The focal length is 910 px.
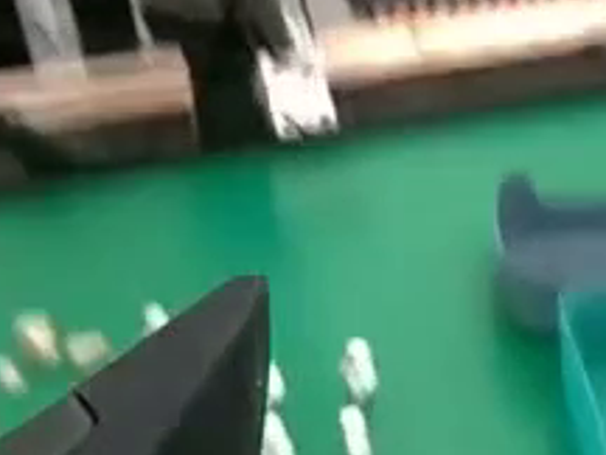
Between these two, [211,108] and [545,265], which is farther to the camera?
[211,108]

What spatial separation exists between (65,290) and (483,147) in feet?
1.00

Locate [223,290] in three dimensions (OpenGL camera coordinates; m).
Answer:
(-0.009, -0.007, -0.106)

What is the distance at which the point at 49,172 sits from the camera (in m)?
0.68

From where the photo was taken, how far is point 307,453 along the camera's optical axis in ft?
1.58

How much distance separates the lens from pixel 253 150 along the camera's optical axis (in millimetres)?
674

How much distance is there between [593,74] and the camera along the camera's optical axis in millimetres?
713

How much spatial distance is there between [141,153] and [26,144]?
85mm

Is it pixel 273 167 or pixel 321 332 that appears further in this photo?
pixel 273 167

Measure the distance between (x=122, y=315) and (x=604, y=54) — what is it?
438 millimetres

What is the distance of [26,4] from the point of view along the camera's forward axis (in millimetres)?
1223

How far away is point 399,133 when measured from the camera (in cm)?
67.5

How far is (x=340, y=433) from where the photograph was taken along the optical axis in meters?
0.49

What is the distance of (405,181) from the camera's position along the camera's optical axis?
2.087 feet

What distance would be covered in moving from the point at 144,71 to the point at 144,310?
0.27 meters

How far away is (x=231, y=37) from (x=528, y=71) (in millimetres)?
239

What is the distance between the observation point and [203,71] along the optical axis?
0.73m

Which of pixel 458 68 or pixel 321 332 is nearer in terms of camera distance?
pixel 321 332

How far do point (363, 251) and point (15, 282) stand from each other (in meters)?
0.22

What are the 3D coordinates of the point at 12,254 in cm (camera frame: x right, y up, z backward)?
(-18.9, -1.7, -61.6)

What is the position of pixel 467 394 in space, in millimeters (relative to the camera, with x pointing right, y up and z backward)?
(90, -91, -500)
